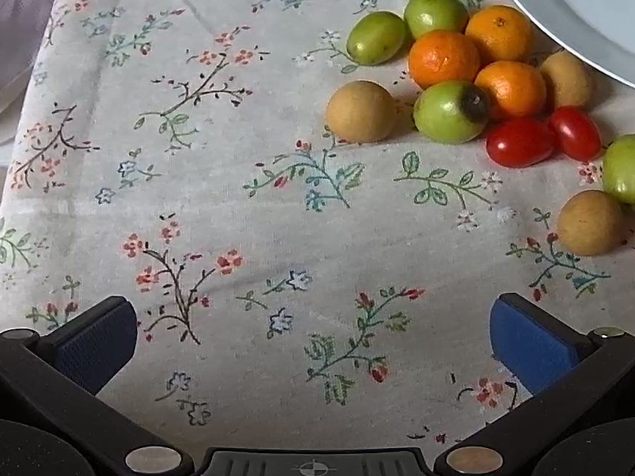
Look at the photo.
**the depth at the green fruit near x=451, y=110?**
Roughly 21.9 cm from the viewpoint.

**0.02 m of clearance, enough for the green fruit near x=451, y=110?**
nope

